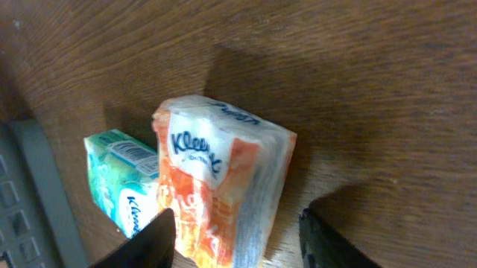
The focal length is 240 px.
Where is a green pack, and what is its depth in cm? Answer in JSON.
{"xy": [123, 175], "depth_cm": 12.1}
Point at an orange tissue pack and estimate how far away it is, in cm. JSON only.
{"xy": [217, 179], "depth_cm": 7.9}
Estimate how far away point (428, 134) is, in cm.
6.6
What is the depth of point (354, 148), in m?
0.08
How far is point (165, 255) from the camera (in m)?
0.08
